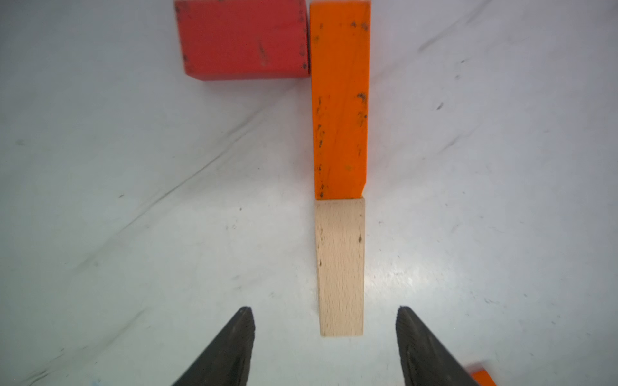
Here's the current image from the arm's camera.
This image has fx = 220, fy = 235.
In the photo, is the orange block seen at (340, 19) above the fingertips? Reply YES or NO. YES.
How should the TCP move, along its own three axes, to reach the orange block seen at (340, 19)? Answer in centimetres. right by 0.9; up by 10.9; forward by 5.3
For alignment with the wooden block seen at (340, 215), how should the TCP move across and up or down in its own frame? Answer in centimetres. right by 1.1; up by 2.5
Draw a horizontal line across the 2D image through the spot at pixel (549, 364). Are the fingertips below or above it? Above.
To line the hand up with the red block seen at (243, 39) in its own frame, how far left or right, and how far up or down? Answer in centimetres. left by 3.4; up by 10.2
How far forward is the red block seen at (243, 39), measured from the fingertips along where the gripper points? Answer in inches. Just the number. 2.1
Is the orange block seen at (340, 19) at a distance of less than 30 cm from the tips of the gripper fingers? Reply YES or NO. YES.
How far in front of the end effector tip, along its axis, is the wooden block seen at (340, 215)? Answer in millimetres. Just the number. 38
